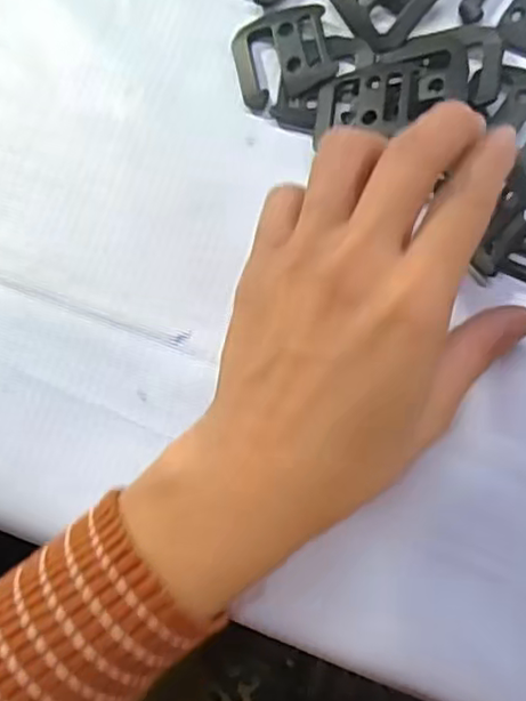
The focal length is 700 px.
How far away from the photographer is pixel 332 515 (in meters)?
0.204

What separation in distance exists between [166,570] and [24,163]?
19.5cm

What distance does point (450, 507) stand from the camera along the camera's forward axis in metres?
0.245

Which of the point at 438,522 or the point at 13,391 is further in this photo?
the point at 13,391

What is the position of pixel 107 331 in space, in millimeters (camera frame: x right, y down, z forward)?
(-61, -6, 291)

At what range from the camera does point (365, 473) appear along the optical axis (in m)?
0.199

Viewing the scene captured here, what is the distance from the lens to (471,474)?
0.805 feet

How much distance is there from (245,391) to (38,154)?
0.167m

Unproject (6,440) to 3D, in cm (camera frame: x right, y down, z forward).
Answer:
(-10.2, 3.7, 28.8)

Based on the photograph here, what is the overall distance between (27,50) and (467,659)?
1.000 ft

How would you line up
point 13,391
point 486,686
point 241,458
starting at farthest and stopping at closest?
point 13,391 → point 486,686 → point 241,458

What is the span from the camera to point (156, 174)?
0.305 meters

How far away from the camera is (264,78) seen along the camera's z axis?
30.3cm

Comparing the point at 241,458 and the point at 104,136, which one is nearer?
the point at 241,458

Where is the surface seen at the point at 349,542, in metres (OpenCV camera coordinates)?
(0.032, 0.071, 0.249)

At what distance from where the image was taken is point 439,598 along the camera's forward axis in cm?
23.8

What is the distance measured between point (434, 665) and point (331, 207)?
0.520ft

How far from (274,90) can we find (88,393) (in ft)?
0.464

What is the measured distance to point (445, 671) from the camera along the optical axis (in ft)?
0.758

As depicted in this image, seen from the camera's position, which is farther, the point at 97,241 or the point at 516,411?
the point at 97,241

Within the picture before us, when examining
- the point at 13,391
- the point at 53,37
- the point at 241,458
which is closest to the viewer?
the point at 241,458

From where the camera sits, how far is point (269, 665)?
1.385ft

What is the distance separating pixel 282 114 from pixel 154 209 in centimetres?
6.4
